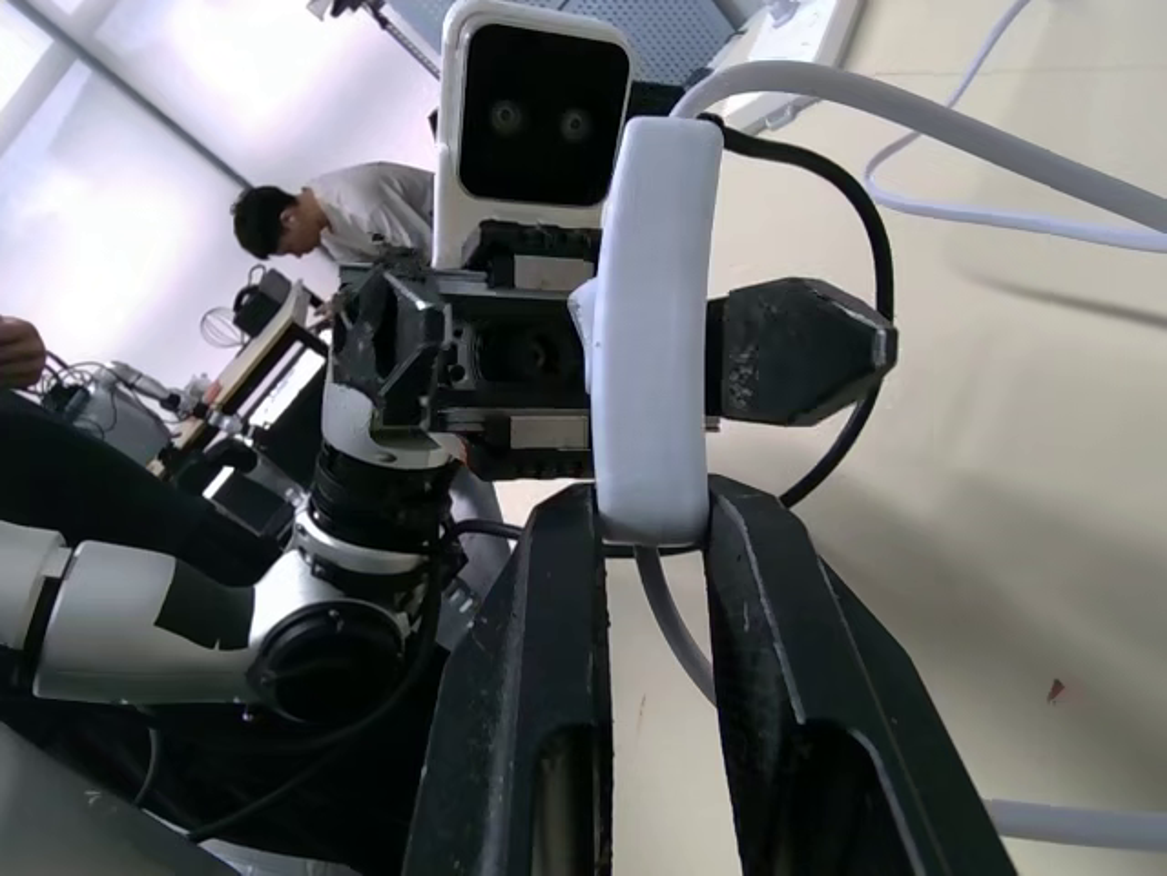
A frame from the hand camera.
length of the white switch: 5 centimetres
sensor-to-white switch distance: 9 centimetres
